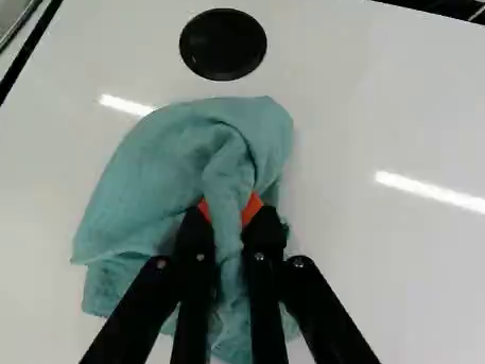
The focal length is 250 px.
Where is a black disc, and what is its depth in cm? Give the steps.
Location: (224, 45)
Edge pixels: (178, 45), (266, 45)
Size in the image = 266 - 178 = 88 px
Actual size: about 9.0 cm
Depth = focal length * actual size / size in the image = 250 * 9.0 / 88 = 25.6 cm
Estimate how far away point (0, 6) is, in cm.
32.8
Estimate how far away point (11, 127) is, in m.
0.233
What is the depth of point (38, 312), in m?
0.189
